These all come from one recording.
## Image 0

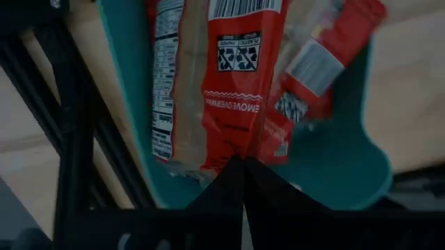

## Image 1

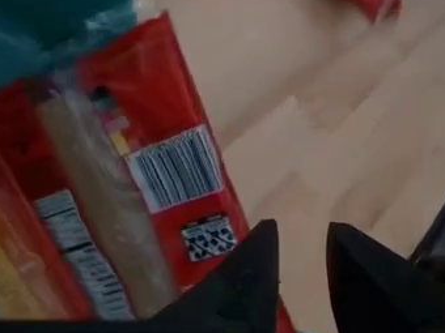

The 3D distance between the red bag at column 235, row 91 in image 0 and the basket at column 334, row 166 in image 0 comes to 5.6 inches.
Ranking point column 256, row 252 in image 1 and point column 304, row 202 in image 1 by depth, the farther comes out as point column 304, row 202 in image 1.
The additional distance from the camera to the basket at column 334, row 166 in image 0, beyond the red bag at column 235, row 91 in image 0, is 3.7 inches.
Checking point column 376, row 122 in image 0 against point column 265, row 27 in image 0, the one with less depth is point column 265, row 27 in image 0.
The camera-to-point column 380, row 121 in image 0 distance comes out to 11.3 inches.
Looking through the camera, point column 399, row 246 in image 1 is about 14.9 inches away.
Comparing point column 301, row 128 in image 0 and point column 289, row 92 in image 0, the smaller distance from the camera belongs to point column 289, row 92 in image 0.
